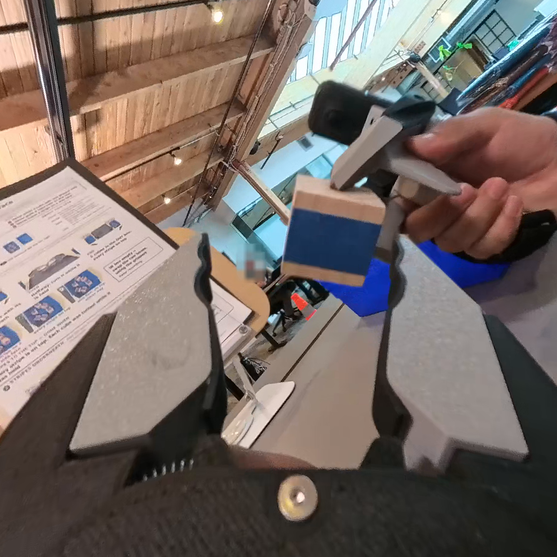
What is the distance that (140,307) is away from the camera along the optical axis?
9.4 centimetres

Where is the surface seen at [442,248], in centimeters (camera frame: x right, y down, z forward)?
(11.6, -2.3, 22.6)

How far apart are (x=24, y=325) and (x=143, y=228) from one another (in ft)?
0.681

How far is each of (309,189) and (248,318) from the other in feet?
1.298

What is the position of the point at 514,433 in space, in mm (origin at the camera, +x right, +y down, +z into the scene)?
(44, 28, 61)

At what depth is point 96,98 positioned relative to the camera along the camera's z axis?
324.9 cm

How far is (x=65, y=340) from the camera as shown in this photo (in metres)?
0.468

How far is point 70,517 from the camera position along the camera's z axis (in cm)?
5.5

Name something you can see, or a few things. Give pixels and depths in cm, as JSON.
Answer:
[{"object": "wooden ceiling", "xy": [116, 2], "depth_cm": 284.0}, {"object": "wooden cube", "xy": [332, 237], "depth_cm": 14.1}]

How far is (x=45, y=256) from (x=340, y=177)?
1.737 feet

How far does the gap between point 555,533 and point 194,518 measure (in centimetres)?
5.3

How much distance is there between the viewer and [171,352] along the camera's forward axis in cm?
8.1

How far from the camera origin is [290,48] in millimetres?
4546

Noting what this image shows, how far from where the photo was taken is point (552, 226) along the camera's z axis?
0.654 feet

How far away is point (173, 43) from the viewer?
12.022ft
